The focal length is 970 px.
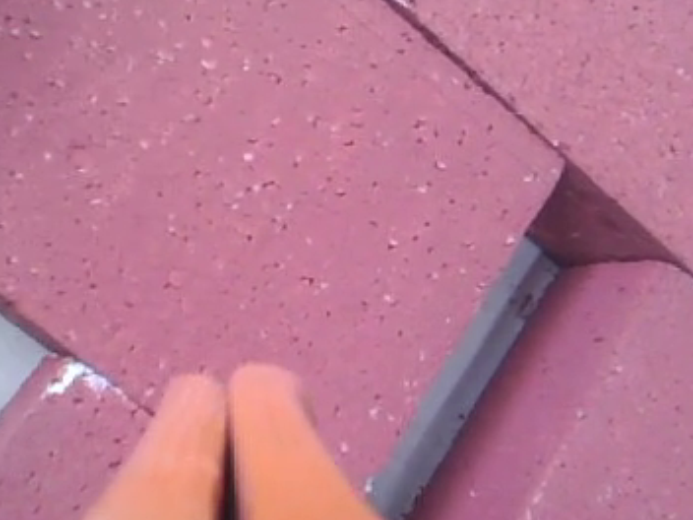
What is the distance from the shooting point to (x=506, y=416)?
0.931 ft

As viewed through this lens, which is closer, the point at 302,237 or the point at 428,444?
the point at 302,237

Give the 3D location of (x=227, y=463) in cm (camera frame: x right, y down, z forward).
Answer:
(-1.2, 2.0, 9.7)

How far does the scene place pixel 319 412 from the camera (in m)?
0.235

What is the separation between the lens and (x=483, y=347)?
0.307 m

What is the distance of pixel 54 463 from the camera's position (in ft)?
0.686

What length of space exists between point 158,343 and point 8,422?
38mm

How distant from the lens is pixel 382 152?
0.247 meters

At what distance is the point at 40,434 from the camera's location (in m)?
0.208

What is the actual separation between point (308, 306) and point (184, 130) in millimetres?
52

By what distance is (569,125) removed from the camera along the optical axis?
269mm

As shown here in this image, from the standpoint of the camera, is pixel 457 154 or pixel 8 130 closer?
pixel 8 130

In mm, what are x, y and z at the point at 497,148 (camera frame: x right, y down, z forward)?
(39, -29, 260)

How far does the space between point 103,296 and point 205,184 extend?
0.118 ft

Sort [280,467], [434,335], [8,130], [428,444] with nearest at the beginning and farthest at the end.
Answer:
[280,467]
[8,130]
[434,335]
[428,444]

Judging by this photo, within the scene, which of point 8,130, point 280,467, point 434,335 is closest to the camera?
point 280,467

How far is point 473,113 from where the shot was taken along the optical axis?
25.8 cm

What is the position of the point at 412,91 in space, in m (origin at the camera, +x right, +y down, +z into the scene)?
(0.017, -0.044, 0.252)

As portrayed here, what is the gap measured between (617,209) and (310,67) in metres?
0.095

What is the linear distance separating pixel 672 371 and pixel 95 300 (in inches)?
6.12

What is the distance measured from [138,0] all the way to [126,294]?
0.070 meters

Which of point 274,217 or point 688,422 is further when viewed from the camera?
point 688,422

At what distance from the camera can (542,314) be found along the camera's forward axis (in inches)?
12.08
